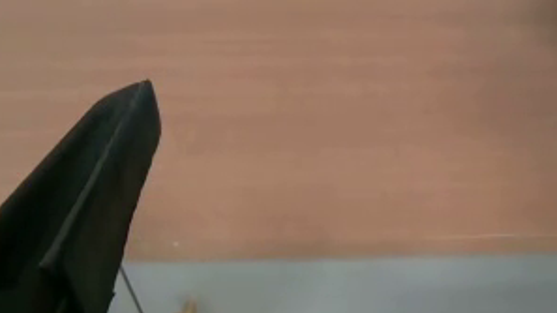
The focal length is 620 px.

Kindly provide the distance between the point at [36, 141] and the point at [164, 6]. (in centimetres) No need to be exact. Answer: Estimated: 20 centimeters.
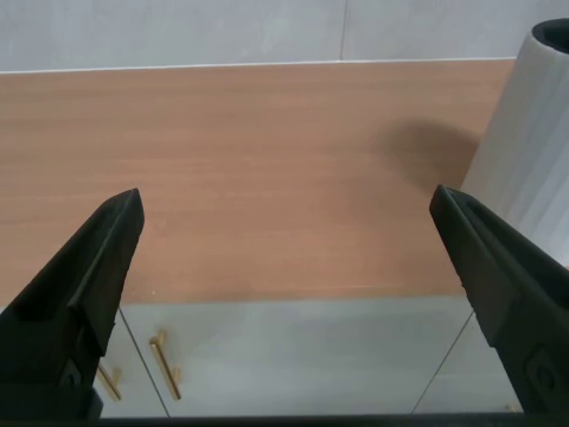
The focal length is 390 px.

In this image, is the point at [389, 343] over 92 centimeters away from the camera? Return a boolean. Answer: false
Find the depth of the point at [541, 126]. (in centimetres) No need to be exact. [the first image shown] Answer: Estimated at 42 centimeters.
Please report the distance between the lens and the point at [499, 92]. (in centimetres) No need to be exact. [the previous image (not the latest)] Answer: Roughly 46 centimeters.
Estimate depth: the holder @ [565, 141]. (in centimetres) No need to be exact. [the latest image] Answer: It's roughly 34 centimeters from the lens.
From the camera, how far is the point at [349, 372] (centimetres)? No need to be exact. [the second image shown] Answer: Around 52 centimeters.
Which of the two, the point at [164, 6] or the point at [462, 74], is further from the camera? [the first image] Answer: That's the point at [164, 6].
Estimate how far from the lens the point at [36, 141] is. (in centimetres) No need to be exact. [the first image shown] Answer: Somewhere near 45 centimeters.
